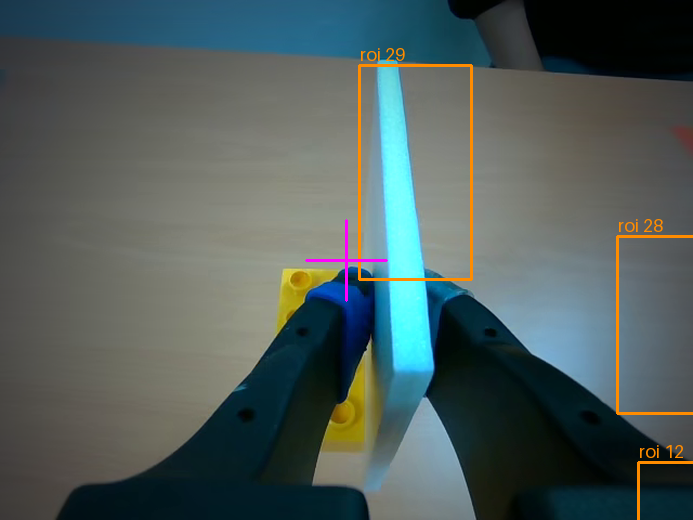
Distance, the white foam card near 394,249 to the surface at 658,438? 8.3 inches.
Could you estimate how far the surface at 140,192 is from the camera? 11.8 inches.
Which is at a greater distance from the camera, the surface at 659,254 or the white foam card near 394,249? The surface at 659,254.
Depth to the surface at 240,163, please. 12.7 inches.
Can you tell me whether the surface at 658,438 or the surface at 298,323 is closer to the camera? The surface at 298,323.
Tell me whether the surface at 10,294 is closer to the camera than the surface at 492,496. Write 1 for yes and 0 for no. 0
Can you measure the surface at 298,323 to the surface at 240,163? 10.2 inches.
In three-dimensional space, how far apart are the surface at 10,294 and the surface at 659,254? 16.1 inches.
